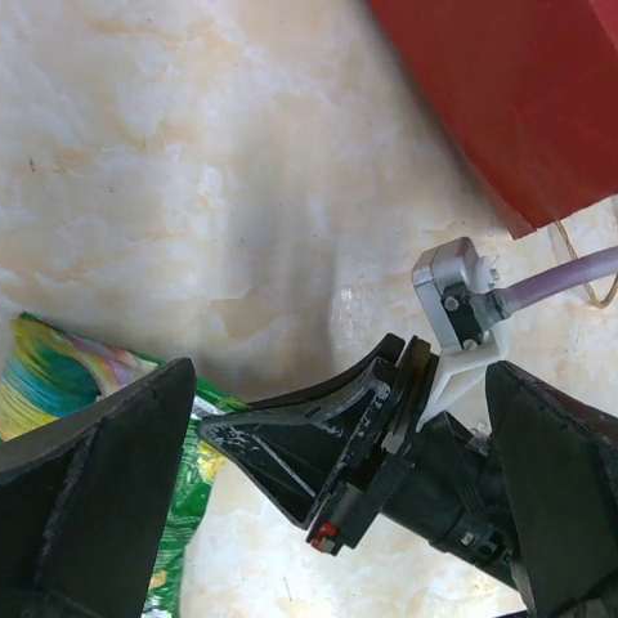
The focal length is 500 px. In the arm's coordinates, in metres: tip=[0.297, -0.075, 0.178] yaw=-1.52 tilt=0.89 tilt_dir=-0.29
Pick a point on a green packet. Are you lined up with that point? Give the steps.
Green packet: at (57, 372)
Spot straight below the gripper: (242, 330)
Error right in the picture ≈ -0.096 m
Error up in the picture ≈ -0.014 m
Picture right, in the arm's axes = (cos(yaw), sin(yaw)) = (cos(-1.52), sin(-1.52)) = (0.051, -0.999)
Picture up, in the arm's axes = (-sin(yaw), cos(yaw)) = (0.999, 0.051)
Move = error right × picture right + error up × picture up = -0.096 × (0.051, -0.999) + (-0.014) × (0.999, 0.051) = (-0.019, 0.095) m
Target = tip + move = (0.297, -0.075) + (-0.019, 0.095) = (0.278, 0.020) m
Length of the move = √((-0.019)² + 0.095²) = 0.097 m
Lined up (within 0.02 m)? 0.097 ≥ 0.02, so no
